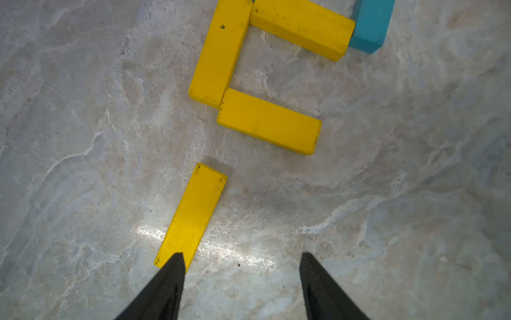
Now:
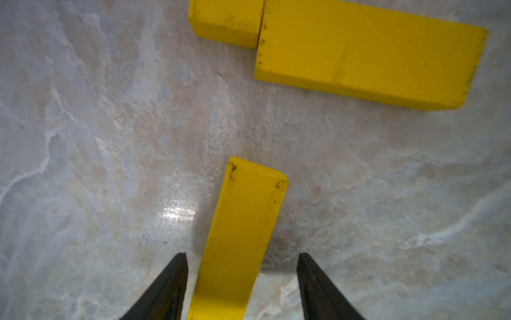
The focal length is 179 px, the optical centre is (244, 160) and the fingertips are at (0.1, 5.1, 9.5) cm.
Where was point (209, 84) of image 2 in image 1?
[194, 123]
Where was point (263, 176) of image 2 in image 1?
[213, 174]
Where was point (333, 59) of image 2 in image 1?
[253, 122]
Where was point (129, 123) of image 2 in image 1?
[145, 135]
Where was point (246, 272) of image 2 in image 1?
[196, 230]
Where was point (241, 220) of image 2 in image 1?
[198, 197]
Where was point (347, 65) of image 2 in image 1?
[259, 126]
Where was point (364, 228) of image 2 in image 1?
[272, 218]
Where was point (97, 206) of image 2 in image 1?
[113, 181]
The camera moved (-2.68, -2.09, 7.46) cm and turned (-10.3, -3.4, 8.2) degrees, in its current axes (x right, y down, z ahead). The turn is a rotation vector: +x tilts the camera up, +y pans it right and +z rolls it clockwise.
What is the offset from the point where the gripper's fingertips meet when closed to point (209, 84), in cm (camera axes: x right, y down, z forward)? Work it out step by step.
Match in image 1: (194, 123)
Lens distortion: small
Corrected for the turn = (194, 123) rotated by (10.3, 3.4, -8.2) degrees = (196, 96)
Parallax in x = 196 - 209 = -13 px
Pixels from centre = 196 - 244 = -48 px
Depth = (focal length * move right - pixels from centre * move ahead) / parallax = (179 * (-2.68) - (-48) * 7.46) / (-13) = (-479.72 - (-358.08)) / (-13) = -121.64 / (-13) = 9.4 cm
Right of the camera ≈ -1.8 cm
Down from the camera ≈ -3.7 cm
From the fingertips = (right, down, depth) - fingertips = (-1.8, -3.7, 9.4) - (0.1, 5.1, 9.5) = (-1.9, -8.8, -0.1) cm
Would closing now pinch that exact spot? no
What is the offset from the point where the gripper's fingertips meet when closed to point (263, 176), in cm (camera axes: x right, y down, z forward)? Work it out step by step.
Match in image 1: (213, 174)
Lens distortion: small
Corrected for the turn = (213, 174) rotated by (10.3, 3.4, -8.2) degrees = (224, 145)
Parallax in x = 224 - 263 = -39 px
Pixels from centre = 224 - 244 = -20 px
Depth = (focal length * move right - pixels from centre * move ahead) / parallax = (179 * (-2.68) - (-20) * 7.46) / (-39) = (-479.72 - (-149.2)) / (-39) = -330.52 / (-39) = 8.5 cm
Right of the camera = (x - centre x) * depth / focal length = (263 - 244) * 8.5 / 179 = 0.9 cm
Down from the camera = (y - centre y) * depth / focal length = (176 - 160) * 8.5 / 179 = 0.8 cm
From the fingertips = (right, down, depth) - fingertips = (0.9, 0.8, 8.5) - (0.1, 5.1, 9.5) = (0.8, -4.3, -1.0) cm
Would closing now pinch that exact spot? no
